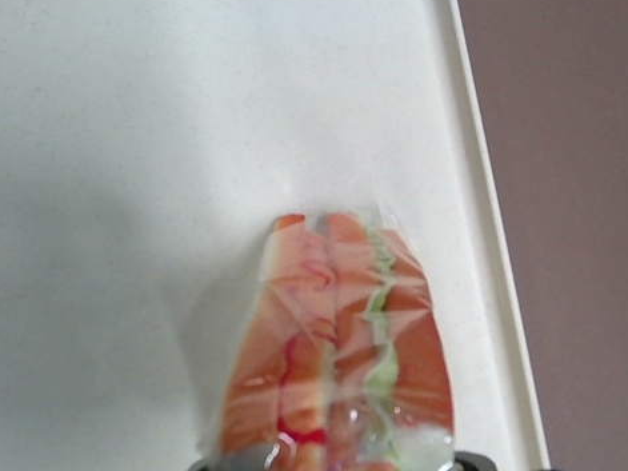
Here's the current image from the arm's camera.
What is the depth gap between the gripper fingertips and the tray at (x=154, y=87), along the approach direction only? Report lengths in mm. The tray at (x=154, y=87): 38 mm.
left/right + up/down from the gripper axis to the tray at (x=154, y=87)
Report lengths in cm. Move 7.2 cm left and 10.6 cm up.
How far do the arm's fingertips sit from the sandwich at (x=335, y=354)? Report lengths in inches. Approximately 2.2 in.
